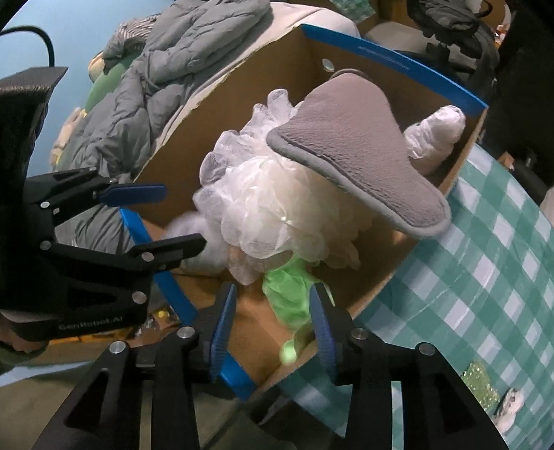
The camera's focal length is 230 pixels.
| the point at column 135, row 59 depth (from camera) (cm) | 64.9 |
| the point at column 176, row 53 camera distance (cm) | 63.0 |
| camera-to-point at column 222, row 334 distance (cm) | 8.6 |
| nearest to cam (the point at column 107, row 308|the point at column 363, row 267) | point at column 107, row 308 |
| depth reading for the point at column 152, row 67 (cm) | 65.5 |
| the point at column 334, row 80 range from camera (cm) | 13.6 |
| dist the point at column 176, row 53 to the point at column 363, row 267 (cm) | 92.0 |
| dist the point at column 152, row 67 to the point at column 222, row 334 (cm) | 98.9 |
